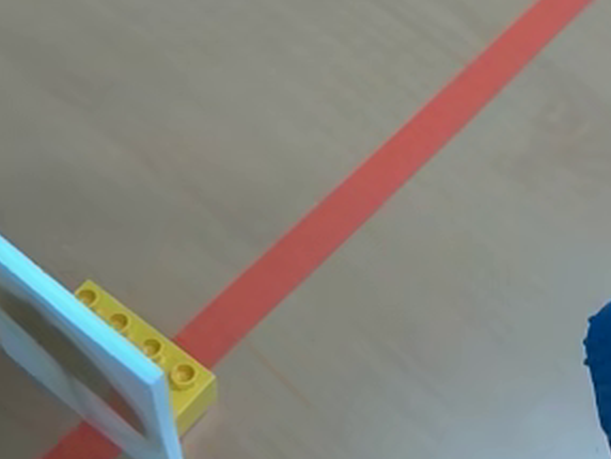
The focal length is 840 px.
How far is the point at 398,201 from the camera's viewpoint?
363 mm

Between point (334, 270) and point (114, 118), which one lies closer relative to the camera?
point (334, 270)

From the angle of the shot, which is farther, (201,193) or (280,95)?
(280,95)

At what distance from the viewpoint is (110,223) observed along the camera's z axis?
1.165ft

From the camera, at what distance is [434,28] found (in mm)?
416

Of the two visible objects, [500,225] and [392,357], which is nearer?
[392,357]

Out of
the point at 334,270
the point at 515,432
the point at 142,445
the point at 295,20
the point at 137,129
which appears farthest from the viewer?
the point at 295,20

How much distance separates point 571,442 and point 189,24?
26.1 centimetres

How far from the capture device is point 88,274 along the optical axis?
0.342 meters

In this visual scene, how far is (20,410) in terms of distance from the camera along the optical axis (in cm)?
31.1

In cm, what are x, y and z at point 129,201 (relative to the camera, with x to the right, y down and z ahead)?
(-7.5, -1.1, 36.1)

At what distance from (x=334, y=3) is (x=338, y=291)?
0.161 metres

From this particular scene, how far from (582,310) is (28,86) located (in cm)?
26.5

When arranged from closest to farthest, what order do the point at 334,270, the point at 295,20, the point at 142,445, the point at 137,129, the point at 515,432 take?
the point at 142,445 < the point at 515,432 < the point at 334,270 < the point at 137,129 < the point at 295,20

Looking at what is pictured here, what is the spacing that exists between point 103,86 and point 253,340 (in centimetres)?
14.7

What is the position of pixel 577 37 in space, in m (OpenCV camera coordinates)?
(0.133, -0.094, 0.414)

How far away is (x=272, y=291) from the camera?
0.339m

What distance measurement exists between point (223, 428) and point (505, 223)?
0.148 metres

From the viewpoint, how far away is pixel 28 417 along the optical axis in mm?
309

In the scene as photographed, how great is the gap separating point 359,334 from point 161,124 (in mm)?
134

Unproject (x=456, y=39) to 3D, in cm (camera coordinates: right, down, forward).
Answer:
(7.3, -9.2, 41.2)

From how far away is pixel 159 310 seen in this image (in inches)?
13.13

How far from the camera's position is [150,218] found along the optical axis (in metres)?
0.356
